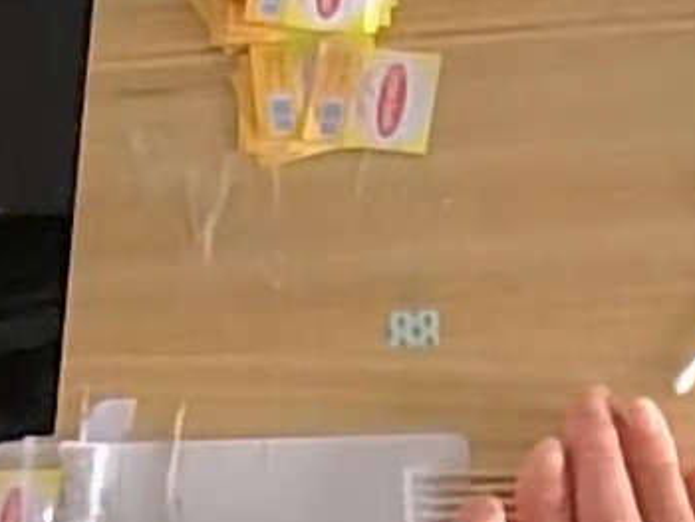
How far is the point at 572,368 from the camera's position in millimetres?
470

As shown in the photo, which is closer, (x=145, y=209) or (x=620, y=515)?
(x=620, y=515)

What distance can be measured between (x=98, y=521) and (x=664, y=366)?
0.620ft

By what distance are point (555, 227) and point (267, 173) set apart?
0.104 meters

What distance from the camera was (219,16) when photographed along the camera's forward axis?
0.536 metres

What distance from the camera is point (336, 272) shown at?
0.494 metres

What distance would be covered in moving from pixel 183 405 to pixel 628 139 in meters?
0.181

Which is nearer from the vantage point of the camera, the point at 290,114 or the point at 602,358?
the point at 602,358

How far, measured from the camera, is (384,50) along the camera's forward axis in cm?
52.2

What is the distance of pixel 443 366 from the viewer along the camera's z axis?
476 millimetres

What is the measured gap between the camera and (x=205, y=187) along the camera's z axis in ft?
1.680

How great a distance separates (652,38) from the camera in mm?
520

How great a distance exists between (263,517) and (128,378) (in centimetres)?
6.7

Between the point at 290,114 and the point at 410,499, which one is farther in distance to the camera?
the point at 290,114

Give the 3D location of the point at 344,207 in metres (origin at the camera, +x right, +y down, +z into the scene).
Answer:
(-0.001, -0.019, 0.503)

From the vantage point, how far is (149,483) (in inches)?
18.24

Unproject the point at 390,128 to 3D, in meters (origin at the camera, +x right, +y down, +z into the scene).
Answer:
(0.015, -0.048, 0.512)

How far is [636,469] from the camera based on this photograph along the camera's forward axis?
441 millimetres

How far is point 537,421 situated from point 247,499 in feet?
0.317

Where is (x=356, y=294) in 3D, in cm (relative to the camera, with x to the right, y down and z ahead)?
(0.3, 1.1, 49.0)

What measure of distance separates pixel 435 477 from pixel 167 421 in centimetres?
9.0
